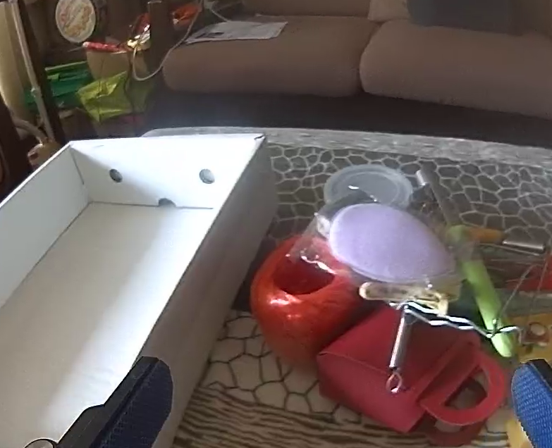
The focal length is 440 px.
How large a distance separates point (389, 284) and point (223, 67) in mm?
1052

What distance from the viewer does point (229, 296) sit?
1.334 ft

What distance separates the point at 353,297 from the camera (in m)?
0.32

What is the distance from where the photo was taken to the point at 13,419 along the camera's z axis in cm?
33.8

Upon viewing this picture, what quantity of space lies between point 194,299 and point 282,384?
0.345ft

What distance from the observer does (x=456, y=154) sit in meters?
0.61

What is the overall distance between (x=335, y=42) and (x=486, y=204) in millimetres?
827

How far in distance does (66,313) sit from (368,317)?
0.33 metres

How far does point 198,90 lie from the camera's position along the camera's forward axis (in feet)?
4.08

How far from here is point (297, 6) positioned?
150.8 cm

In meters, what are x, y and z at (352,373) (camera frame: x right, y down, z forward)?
(0.052, 0.106, 0.290)

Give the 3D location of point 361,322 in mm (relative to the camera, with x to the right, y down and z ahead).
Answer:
(63, 75, 317)

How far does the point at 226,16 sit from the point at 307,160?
1.13 m

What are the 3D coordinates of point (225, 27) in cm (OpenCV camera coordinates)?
(-18.9, -66.0, 136.2)

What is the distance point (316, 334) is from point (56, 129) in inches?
56.53

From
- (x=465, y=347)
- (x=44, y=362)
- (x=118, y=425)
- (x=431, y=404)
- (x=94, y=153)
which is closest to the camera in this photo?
(x=118, y=425)

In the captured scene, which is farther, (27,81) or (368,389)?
(27,81)

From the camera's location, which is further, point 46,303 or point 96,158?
point 96,158

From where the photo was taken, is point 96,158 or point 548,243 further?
point 96,158

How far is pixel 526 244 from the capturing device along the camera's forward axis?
1.215ft

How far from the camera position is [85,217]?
1.934ft

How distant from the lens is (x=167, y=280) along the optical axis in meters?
0.46

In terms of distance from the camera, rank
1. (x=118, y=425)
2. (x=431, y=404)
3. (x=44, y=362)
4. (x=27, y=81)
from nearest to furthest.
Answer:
(x=118, y=425), (x=431, y=404), (x=44, y=362), (x=27, y=81)
